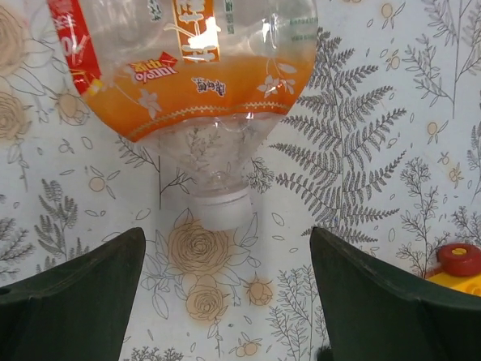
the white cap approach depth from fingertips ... 1.7 cm.
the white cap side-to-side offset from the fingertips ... Left: 0.1 cm.
